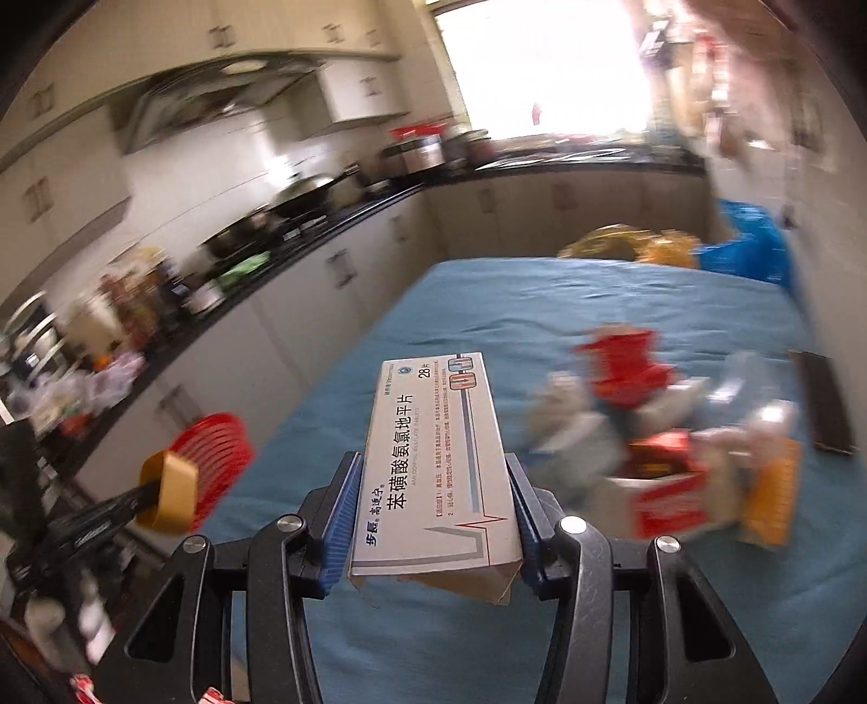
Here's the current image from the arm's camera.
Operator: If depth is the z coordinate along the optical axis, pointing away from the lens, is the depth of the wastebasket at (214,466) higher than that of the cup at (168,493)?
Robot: yes
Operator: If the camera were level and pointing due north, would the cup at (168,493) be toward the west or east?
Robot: west
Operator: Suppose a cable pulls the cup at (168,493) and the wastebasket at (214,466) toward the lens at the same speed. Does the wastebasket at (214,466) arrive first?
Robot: no
